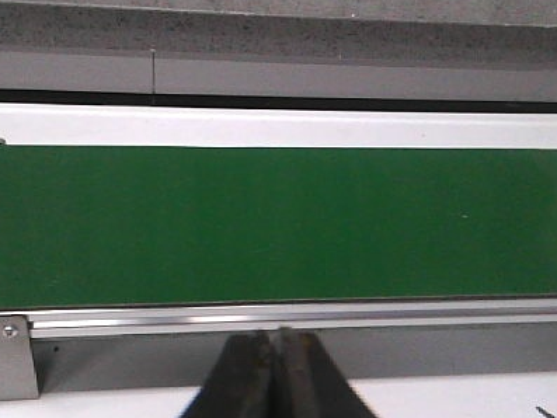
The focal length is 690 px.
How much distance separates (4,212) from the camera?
40.5 centimetres

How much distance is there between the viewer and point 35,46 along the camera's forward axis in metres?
0.595

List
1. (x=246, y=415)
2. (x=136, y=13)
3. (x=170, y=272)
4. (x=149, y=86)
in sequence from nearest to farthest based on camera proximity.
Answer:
(x=246, y=415) → (x=170, y=272) → (x=136, y=13) → (x=149, y=86)

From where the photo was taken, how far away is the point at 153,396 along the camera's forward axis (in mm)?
398

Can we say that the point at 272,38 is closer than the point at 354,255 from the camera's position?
No

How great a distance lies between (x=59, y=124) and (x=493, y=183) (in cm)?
36.5

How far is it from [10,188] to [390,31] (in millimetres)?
361

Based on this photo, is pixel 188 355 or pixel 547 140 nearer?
pixel 188 355

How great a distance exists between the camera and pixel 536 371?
0.442 meters

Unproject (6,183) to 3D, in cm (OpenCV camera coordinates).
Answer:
(-16.9, -1.6, 42.7)

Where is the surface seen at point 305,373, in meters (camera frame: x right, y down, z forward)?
(0.004, 0.024, 0.101)

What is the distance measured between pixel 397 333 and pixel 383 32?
0.290 m

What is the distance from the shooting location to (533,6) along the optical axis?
666 millimetres

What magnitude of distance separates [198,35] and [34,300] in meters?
0.325

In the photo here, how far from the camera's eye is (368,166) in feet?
1.574

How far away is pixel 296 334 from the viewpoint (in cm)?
11.6

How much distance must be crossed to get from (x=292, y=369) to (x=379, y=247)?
1.040 feet

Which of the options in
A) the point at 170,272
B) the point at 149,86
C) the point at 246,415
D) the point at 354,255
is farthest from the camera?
the point at 149,86

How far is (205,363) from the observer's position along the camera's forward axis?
1.381 feet

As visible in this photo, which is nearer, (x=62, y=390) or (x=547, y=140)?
(x=62, y=390)

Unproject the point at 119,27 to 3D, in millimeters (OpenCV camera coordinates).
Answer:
(-135, -155, 590)

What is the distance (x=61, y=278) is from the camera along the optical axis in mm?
368

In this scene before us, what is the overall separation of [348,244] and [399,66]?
29.0 centimetres
